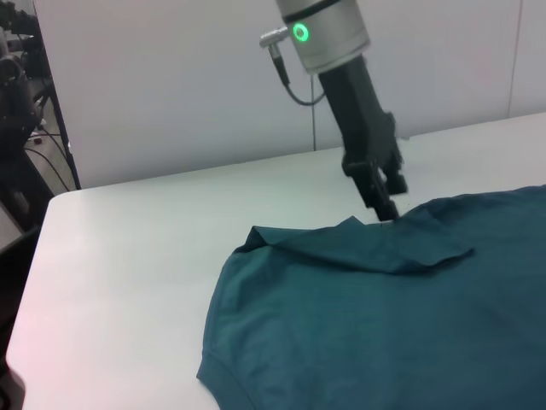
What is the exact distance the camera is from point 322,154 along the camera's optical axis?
85.6 cm

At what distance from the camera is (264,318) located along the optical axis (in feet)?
1.562

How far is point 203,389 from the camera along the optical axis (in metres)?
0.411

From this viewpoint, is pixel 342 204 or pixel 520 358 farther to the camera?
pixel 342 204

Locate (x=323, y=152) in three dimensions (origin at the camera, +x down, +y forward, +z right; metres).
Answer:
(-0.090, 0.864, 0.076)

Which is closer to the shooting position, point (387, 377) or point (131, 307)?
point (387, 377)

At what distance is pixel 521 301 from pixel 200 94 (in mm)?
533

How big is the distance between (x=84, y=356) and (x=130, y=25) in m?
0.468

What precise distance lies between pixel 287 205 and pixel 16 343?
1.160 ft

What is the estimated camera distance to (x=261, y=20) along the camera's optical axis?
0.758 m

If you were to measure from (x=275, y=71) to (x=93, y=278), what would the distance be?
1.369 feet

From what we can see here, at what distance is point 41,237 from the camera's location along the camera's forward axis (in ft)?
2.194

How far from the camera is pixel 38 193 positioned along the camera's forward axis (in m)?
1.739

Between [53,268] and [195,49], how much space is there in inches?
14.47

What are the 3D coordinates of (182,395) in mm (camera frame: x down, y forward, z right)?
(148, 405, -75)

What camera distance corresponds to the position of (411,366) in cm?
41.3

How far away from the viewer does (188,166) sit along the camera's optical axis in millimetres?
844

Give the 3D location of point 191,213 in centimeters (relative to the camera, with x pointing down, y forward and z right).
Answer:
(1.0, 69.4, -11.7)

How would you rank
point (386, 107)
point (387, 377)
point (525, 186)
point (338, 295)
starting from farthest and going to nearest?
point (386, 107), point (525, 186), point (338, 295), point (387, 377)

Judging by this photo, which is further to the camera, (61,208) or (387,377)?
(61,208)

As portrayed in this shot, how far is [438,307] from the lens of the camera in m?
0.472

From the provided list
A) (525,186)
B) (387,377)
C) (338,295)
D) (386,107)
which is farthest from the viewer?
(386,107)
